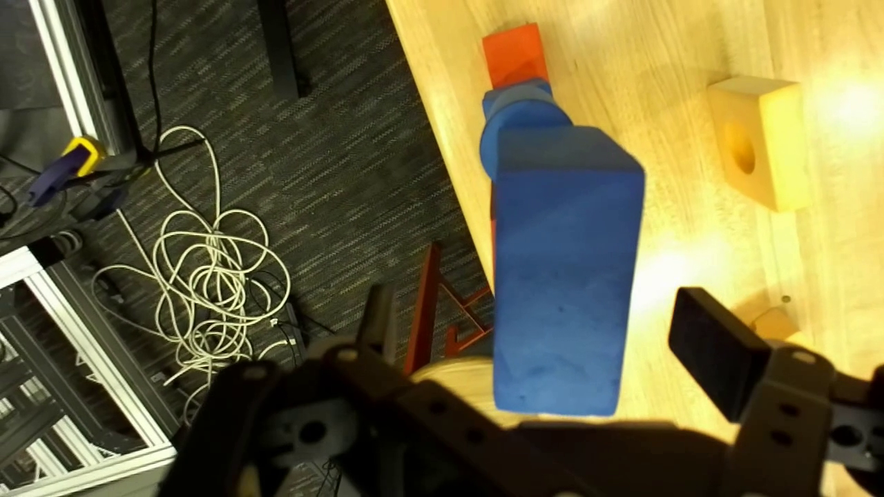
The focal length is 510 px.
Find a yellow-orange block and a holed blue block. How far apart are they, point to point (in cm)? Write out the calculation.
Yellow-orange block: pixel (790, 152), depth: about 30.2 cm
Holed blue block: pixel (566, 277), depth: about 13.6 cm
Gap across the image: about 18.6 cm
Depth gap = 30.2 - 13.6 = 16.6 cm
Straight-line distance = sqrt(gap across the image^2 + depth gap^2) = sqrt(18.6^2 + 16.6^2) = 24.9 cm
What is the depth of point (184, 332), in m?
1.633
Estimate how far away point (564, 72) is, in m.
0.368
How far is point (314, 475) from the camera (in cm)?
187.9
